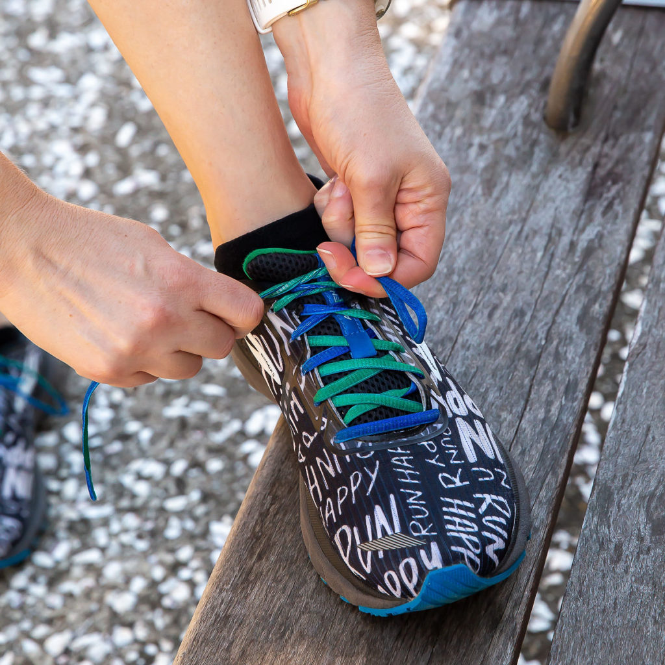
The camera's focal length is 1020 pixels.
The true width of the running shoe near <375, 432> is 94 millimetres.
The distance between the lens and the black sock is 568 millimetres.
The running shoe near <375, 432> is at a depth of 524 millimetres.
